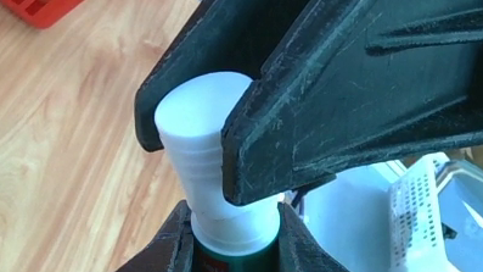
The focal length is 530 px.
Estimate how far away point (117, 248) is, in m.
0.473
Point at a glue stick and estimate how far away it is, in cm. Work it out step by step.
Position in the image: (236, 229)
Endpoints: (193, 230), (279, 214)
Apparent size = √((279 - 193)² + (230 - 214)²) = 87 px
True size ≈ 2.0 cm
Depth = focal length × true size / apparent size = 530 × 2.0 / 87 = 12.2 cm
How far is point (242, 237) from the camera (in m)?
0.114
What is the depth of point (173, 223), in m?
0.123
